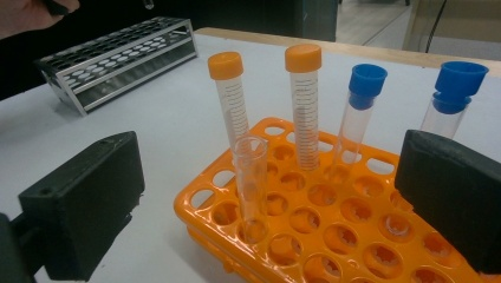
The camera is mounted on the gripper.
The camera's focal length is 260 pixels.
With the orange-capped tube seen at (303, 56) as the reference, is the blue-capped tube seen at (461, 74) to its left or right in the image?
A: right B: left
A
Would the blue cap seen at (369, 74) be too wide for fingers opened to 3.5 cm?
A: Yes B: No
B
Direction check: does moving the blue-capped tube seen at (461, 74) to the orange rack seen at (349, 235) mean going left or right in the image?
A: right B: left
B
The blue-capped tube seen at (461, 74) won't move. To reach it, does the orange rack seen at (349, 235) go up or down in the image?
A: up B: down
A
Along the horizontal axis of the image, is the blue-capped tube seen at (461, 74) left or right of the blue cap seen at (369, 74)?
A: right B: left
A
